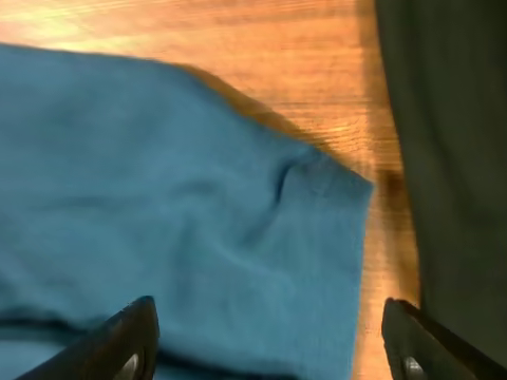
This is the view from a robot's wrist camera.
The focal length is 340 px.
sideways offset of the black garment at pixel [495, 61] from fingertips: Right 87 mm.
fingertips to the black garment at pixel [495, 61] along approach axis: 73 mm.
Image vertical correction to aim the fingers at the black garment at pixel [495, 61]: Up.
